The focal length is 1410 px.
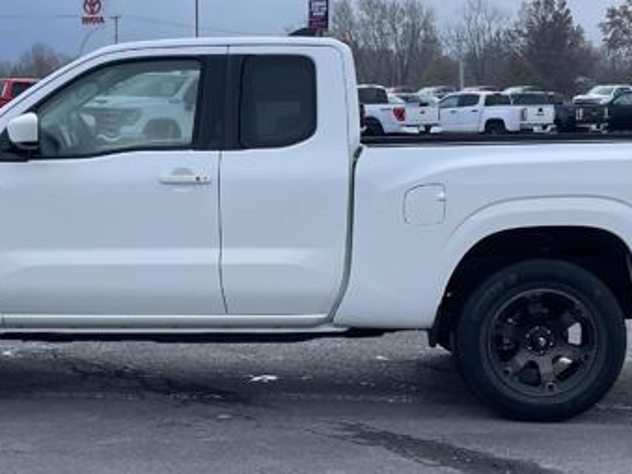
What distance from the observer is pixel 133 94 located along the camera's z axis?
760cm

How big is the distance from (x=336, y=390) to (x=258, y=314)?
1129mm

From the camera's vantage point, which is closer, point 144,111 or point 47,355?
point 144,111

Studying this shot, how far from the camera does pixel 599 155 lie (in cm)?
753

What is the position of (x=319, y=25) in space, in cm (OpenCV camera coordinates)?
(8, -499, 3330)

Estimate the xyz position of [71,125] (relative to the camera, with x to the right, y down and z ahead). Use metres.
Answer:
(-1.32, -0.60, 7.54)

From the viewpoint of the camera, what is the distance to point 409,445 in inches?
281

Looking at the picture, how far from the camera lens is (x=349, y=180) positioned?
7427 millimetres

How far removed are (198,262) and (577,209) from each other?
2.00 metres

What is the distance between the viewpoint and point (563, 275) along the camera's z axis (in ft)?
24.7

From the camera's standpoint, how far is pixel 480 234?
743 cm

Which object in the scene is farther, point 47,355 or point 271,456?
point 47,355

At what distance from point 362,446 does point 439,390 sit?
1.46 m

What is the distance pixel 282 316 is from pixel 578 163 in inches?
69.1

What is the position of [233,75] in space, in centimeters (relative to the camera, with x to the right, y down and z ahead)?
(-44, -87, 760)

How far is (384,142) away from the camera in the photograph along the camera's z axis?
7788 mm

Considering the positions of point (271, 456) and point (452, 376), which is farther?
point (452, 376)

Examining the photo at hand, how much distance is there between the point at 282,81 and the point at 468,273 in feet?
4.81

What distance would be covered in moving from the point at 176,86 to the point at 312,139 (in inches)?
31.5

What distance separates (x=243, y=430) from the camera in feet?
24.2

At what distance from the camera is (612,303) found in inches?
297
